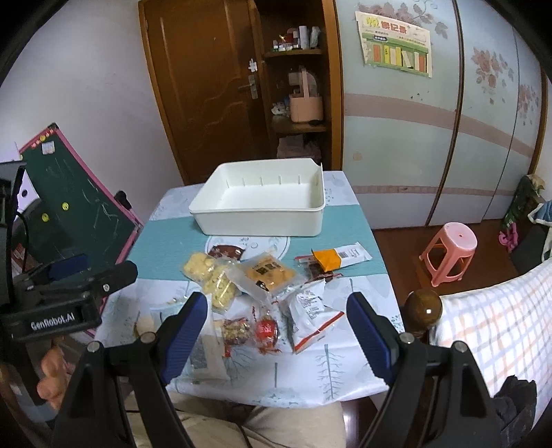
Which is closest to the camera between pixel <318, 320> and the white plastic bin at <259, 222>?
pixel <318, 320>

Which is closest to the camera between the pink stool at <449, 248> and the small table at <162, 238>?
the small table

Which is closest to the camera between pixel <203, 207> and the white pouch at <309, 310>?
the white pouch at <309, 310>

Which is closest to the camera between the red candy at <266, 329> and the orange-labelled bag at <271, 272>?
the red candy

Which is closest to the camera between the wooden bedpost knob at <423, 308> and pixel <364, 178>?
the wooden bedpost knob at <423, 308>

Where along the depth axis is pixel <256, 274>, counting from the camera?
34.3 centimeters

